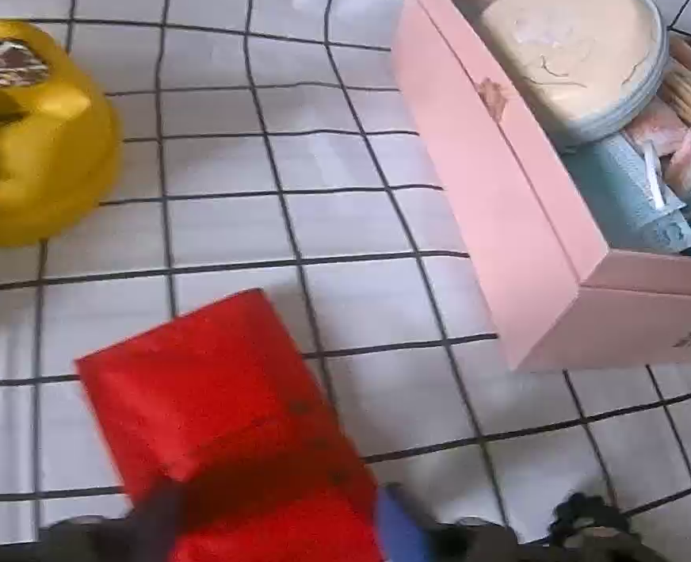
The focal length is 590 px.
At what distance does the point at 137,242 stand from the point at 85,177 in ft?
0.10

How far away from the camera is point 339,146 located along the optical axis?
0.872 ft

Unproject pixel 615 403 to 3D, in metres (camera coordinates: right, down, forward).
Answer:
(0.106, 0.044, 0.211)

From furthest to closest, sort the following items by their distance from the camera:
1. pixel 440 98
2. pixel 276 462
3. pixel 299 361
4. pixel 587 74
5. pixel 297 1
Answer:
pixel 297 1
pixel 440 98
pixel 587 74
pixel 299 361
pixel 276 462

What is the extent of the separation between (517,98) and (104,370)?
16.9 cm

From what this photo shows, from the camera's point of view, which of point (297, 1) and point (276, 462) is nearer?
point (276, 462)

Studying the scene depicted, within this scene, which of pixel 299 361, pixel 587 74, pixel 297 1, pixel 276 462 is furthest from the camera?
pixel 297 1

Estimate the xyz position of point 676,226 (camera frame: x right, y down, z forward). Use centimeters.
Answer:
(12.3, -2.3, 19.5)

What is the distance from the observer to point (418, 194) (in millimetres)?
255

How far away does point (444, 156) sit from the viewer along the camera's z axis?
25.7 centimetres

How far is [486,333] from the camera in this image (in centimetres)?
21.6

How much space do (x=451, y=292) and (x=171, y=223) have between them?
0.11 m

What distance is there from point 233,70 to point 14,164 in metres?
0.14

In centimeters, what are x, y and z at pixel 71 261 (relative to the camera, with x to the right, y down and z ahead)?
(-9.8, -0.9, 19.7)

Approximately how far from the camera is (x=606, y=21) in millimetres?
215

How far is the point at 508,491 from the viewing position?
17.9 cm

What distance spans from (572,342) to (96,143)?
185 mm

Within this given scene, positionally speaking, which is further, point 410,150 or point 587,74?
point 410,150

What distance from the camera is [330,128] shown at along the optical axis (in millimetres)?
272

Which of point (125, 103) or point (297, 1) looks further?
point (297, 1)

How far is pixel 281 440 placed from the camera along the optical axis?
0.541 feet

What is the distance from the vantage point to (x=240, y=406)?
169 millimetres

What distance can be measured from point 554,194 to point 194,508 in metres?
0.15
